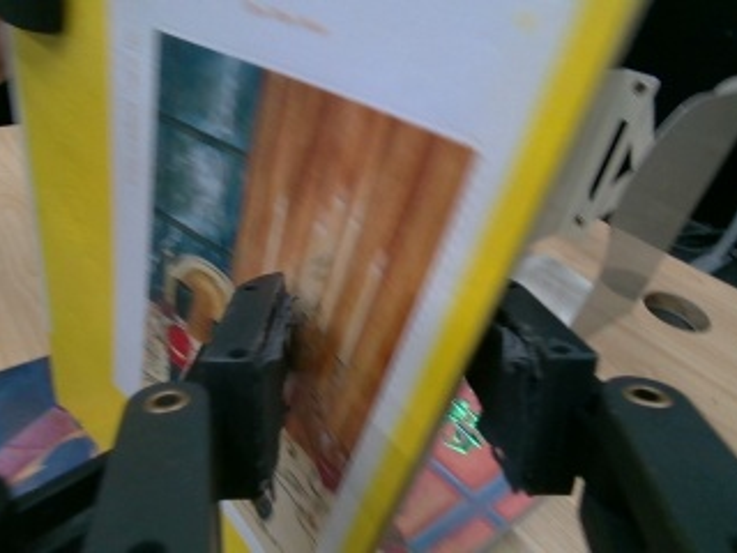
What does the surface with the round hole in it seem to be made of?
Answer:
Light wood
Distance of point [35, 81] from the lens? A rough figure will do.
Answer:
~14 centimeters
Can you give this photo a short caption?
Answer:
Robot gripper with an illustrated book
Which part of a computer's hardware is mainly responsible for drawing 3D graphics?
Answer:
The graphics processor (GPU)
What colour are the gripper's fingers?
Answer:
Black
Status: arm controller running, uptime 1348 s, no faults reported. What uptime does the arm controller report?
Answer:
The arm controller reports an uptime of 1348 s.
